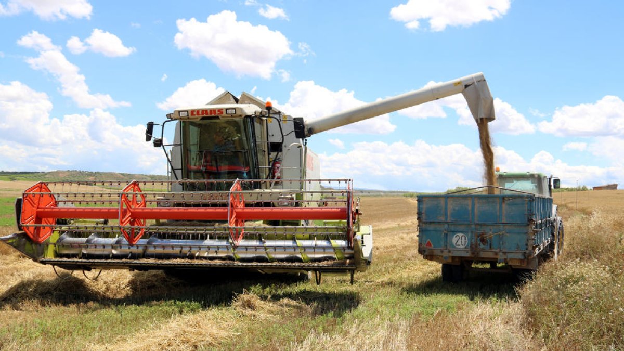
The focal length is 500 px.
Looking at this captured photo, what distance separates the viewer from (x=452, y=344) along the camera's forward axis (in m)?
4.20

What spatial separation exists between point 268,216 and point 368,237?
1329 millimetres

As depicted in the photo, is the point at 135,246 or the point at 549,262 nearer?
the point at 135,246

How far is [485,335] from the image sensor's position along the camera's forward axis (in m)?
4.52

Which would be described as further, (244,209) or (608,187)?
(608,187)

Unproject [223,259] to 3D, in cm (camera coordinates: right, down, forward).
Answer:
(-113, 107, 634)

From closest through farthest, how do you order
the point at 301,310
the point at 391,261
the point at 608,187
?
the point at 301,310 → the point at 391,261 → the point at 608,187

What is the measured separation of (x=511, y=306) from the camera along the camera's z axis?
5.81 meters

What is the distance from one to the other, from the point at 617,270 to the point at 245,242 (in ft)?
15.6

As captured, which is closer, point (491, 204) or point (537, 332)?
point (537, 332)

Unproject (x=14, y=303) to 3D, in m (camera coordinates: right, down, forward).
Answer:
(-3.81, 1.64, 6.38)

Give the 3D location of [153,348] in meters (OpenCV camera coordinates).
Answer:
(-1.39, 1.52, 4.36)

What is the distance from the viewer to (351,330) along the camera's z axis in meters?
4.66

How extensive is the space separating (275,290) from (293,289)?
0.84 feet

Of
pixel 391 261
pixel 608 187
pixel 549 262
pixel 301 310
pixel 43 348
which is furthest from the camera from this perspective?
pixel 608 187

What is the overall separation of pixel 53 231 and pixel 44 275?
5.49 feet

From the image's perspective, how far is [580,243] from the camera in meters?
9.52

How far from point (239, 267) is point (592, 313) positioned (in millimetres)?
3728

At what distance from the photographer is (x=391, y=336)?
4.38 metres

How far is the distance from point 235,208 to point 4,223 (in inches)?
891

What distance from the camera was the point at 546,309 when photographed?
4.80 meters

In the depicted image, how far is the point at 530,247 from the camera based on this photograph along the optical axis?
262 inches

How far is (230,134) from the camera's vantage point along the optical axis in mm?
8203
